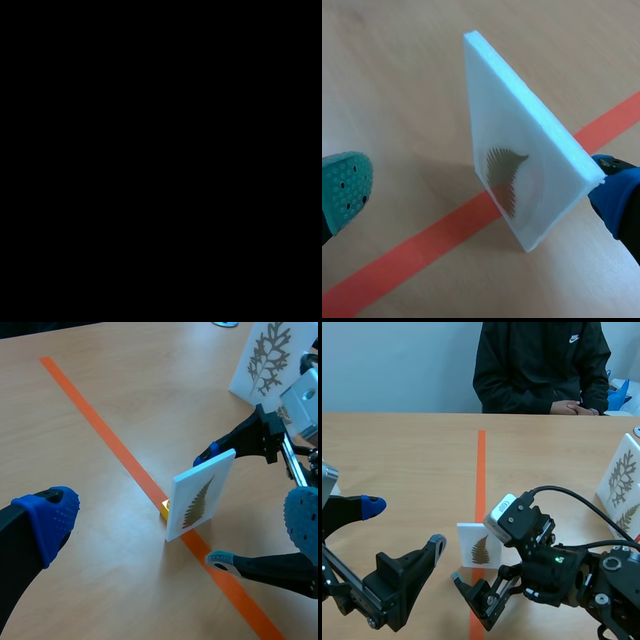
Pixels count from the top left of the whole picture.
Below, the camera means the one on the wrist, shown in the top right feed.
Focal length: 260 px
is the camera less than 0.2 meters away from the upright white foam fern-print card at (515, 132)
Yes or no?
yes
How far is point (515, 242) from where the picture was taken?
0.166 meters
